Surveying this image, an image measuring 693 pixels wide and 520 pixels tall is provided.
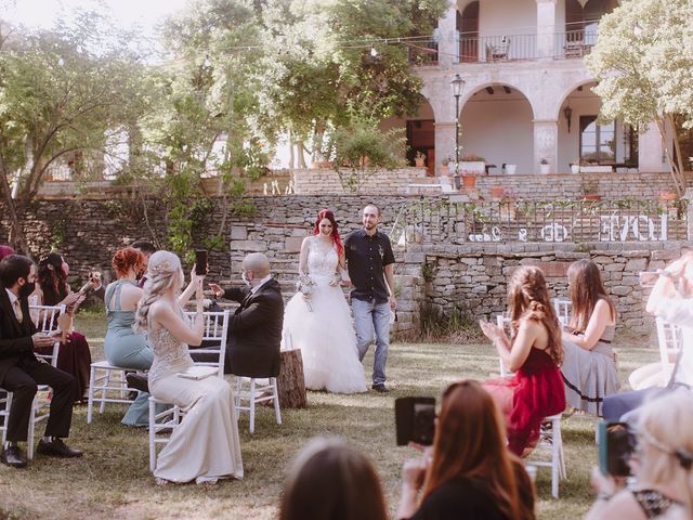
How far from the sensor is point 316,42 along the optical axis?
2283 cm

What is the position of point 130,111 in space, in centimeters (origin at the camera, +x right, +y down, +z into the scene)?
(-506, -349, 1873)

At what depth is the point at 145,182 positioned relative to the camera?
68.4 ft

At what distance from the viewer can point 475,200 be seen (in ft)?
60.9

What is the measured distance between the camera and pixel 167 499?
466cm

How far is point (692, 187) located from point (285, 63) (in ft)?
38.3

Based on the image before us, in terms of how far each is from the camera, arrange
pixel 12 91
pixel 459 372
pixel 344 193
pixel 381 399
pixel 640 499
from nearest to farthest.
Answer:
pixel 640 499, pixel 381 399, pixel 459 372, pixel 12 91, pixel 344 193

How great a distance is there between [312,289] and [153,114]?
12.6m

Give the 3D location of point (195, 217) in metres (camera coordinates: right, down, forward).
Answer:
(-4.02, -1.14, 21.28)

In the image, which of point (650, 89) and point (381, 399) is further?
point (650, 89)

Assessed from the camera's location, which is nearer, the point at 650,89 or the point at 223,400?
the point at 223,400

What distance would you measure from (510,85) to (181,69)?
1017 cm

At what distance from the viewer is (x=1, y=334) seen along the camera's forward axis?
5.36 meters

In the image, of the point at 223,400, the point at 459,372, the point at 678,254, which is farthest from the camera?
the point at 678,254

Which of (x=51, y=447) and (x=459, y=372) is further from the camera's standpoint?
(x=459, y=372)

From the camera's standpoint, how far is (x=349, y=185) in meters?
21.2

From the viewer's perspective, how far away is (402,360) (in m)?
10.3

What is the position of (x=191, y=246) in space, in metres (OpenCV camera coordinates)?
(-4.12, -0.36, 21.20)

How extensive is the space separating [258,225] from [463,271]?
564 cm

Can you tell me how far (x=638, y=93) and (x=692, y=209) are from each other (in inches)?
232

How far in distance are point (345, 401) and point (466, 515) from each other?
17.1 feet

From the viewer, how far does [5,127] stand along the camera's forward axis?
19.4 meters

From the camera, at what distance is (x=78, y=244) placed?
22453mm
